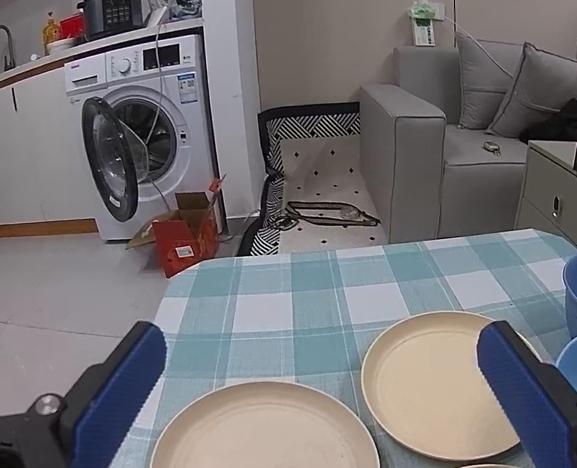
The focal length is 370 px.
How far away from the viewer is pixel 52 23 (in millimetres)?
1522

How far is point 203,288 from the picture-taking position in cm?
54.0

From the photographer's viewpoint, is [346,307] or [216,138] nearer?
[346,307]

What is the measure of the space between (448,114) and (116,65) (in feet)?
5.060

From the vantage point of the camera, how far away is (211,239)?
4.737 ft

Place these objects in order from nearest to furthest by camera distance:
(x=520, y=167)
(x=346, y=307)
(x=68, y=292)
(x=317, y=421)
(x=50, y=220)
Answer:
(x=317, y=421)
(x=346, y=307)
(x=520, y=167)
(x=68, y=292)
(x=50, y=220)

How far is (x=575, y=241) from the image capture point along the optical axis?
29.72 inches

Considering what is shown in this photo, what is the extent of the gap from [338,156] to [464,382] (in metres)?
1.718

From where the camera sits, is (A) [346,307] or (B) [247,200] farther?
(B) [247,200]

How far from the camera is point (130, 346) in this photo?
3.72 inches

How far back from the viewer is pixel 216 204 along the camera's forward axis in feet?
5.002

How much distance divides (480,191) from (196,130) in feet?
3.550

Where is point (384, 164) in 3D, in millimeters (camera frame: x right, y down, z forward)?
(356, -258, 1340)

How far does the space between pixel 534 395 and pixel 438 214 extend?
4.282 feet

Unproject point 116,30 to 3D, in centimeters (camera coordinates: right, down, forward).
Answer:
(-72.8, -81.4, 124.4)

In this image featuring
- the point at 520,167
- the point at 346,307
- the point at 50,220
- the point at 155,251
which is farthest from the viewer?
the point at 50,220

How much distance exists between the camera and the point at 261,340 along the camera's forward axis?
1.446ft

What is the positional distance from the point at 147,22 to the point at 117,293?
113.5 cm

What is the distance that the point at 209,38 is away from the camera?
47.88 inches

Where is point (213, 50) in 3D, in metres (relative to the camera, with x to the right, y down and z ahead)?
(-0.290, -0.670, 1.239)

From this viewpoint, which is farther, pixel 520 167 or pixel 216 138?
pixel 216 138

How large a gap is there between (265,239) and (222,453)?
1.238m

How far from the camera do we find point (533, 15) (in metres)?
1.472
